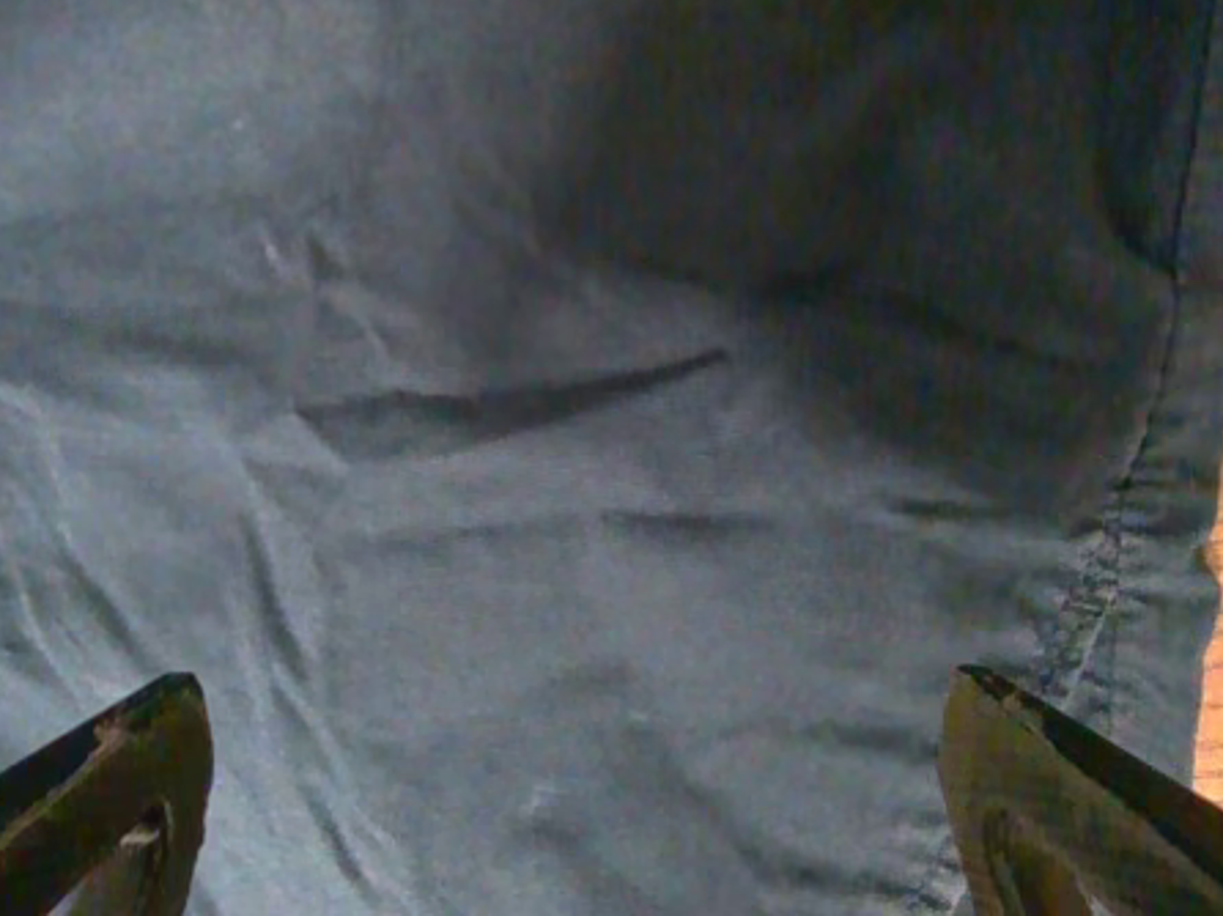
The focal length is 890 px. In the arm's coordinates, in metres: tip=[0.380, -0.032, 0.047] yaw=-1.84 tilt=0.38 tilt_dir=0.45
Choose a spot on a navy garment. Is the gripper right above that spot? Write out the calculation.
Navy garment: at (505, 338)
Spot straight below the gripper: (656, 576)
Error right in the image ~ -0.026 m
Error up in the image ~ 0.039 m
Image right, in the arm's axes = (cos(yaw), sin(yaw)) = (cos(-1.84), sin(-1.84)) = (-0.266, -0.964)
Image up, in the arm's axes = (-sin(yaw), cos(yaw)) = (0.964, -0.266)
Move = error right * image right + error up * image up = -0.026 * (-0.266, -0.964) + 0.039 * (0.964, -0.266) = (0.045, 0.015) m
Goal = tip + move = (0.380, -0.032) + (0.045, 0.015) = (0.425, -0.017) m
Distance to move = sqrt(0.045**2 + 0.015**2) = 0.047 m
Lined up (within 0.02 m)? 0.047 >= 0.02, so no
